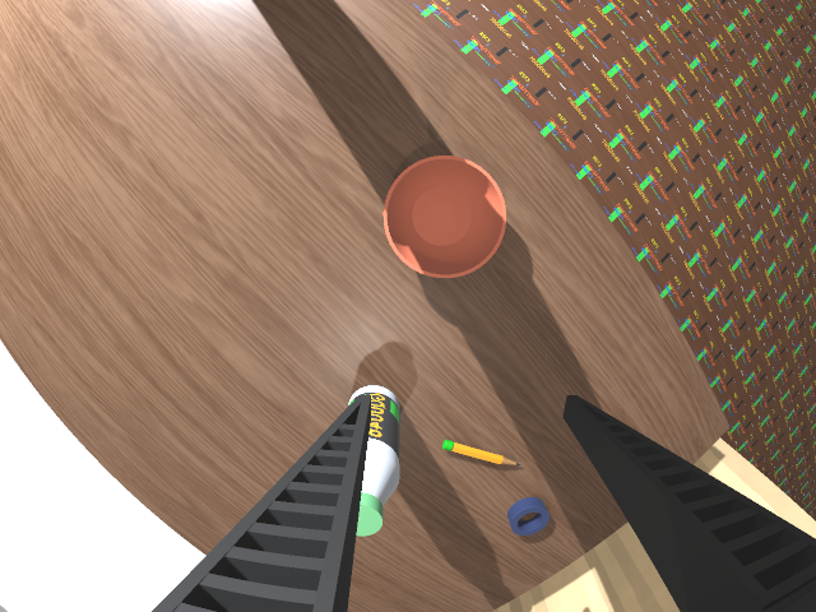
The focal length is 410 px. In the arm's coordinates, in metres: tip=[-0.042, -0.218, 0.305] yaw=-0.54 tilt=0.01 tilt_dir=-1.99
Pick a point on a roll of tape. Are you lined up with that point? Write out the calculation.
Roll of tape: at (531, 523)
Where the gripper would land: (428, 282)
Offset right in the image ≈ 0.140 m
Offset up in the image ≈ -0.290 m
Image right, in the arm's axes = (cos(yaw), sin(yaw)) = (cos(-0.54), sin(-0.54)) = (0.858, -0.514)
Image up, in the arm's axes = (-sin(yaw), cos(yaw)) = (0.514, 0.858)
Move = offset right · image right + offset up · image up = 0.140 · (0.858, -0.514) + (-0.290) · (0.514, 0.858) = (-0.029, -0.321) m
New position = tip + move = (-0.042, -0.218) + (-0.029, -0.321) = (-0.071, -0.539) m
Distance to move = √((-0.029)² + (-0.321)²) = 0.322 m
Lined up (within 0.02 m)? 0.322 ≥ 0.02, so no
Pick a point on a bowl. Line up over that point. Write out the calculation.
Bowl: at (444, 217)
Where the gripper would land: (428, 282)
Offset right in the image ≈ 0.011 m
Offset up in the image ≈ 0.059 m
Image right, in the arm's axes = (cos(yaw), sin(yaw)) = (cos(-0.54), sin(-0.54)) = (0.858, -0.514)
Image up, in the arm's axes = (-sin(yaw), cos(yaw)) = (0.514, 0.858)
Move = offset right · image right + offset up · image up = 0.011 · (0.858, -0.514) + 0.059 · (0.514, 0.858) = (0.040, 0.045) m
New position = tip + move = (-0.042, -0.218) + (0.040, 0.045) = (-0.002, -0.173) m
Distance to move = √(0.040² + 0.045²) = 0.060 m
Lined up to begin with (within 0.02 m)? 0.060 ≥ 0.02, so no
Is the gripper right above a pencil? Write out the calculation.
Pencil: at (477, 453)
Where the gripper would land: (428, 282)
Offset right in the image ≈ 0.059 m
Offset up in the image ≈ -0.177 m
Image right, in the arm's axes = (cos(yaw), sin(yaw)) = (cos(-0.54), sin(-0.54)) = (0.858, -0.514)
Image up, in the arm's axes = (-sin(yaw), cos(yaw)) = (0.514, 0.858)
Move = offset right · image right + offset up · image up = 0.059 · (0.858, -0.514) + (-0.177) · (0.514, 0.858) = (-0.040, -0.182) m
New position = tip + move = (-0.042, -0.218) + (-0.040, -0.182) = (-0.082, -0.400) m
Distance to move = √((-0.040)² + (-0.182)²) = 0.186 m
Lined up (within 0.02 m)? 0.186 ≥ 0.02, so no
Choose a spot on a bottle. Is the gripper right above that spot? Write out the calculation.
Bottle: at (379, 458)
Where the gripper would land: (428, 282)
Offset right in the image ≈ -0.038 m
Offset up in the image ≈ -0.108 m
Image right, in the arm's axes = (cos(yaw), sin(yaw)) = (cos(-0.54), sin(-0.54)) = (0.858, -0.514)
Image up, in the arm's axes = (-sin(yaw), cos(yaw)) = (0.514, 0.858)
Move = offset right · image right + offset up · image up = -0.038 · (0.858, -0.514) + (-0.108) · (0.514, 0.858) = (-0.088, -0.073) m
New position = tip + move = (-0.042, -0.218) + (-0.088, -0.073) = (-0.130, -0.291) m
Distance to move = √((-0.088)² + (-0.073)²) = 0.114 m
Lined up (within 0.02 m)? 0.114 ≥ 0.02, so no
